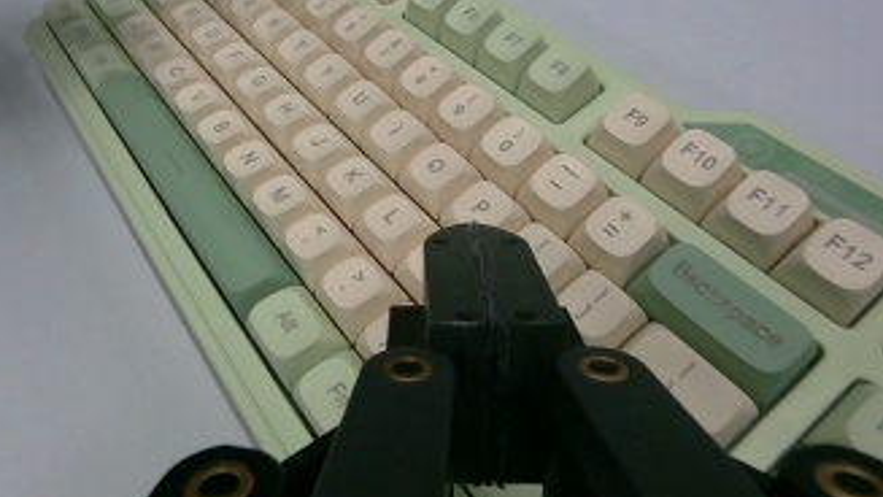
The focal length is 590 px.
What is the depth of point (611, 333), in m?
0.126
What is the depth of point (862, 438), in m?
0.105
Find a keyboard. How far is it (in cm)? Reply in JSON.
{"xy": [322, 106], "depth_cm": 18.7}
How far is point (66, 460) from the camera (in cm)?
15.7
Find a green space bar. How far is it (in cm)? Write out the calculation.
Position in the image: (247, 268)
Edge pixels: (168, 205), (214, 172)
Size in pixels = √((214 − 168)² + (205 − 172)²) = 57 px
True size ≈ 1.6 cm
Distance = focal length × true size ÷ size in pixels = 590 × 1.6 ÷ 57 = 16.6 cm
